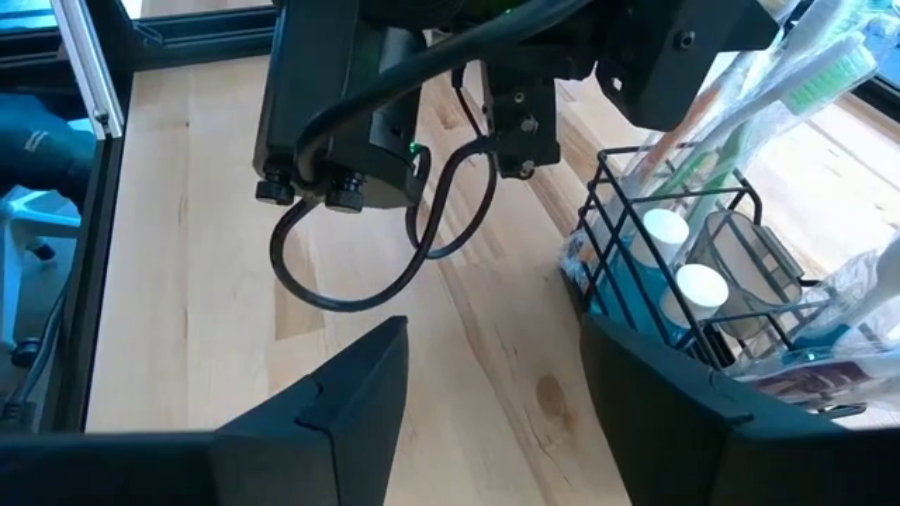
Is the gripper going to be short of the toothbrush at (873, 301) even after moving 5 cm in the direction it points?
no
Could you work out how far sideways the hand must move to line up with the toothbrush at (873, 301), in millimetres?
right: 117
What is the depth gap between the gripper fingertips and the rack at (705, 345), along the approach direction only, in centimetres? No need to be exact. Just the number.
7
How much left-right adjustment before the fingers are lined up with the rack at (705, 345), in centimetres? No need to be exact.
right: 9
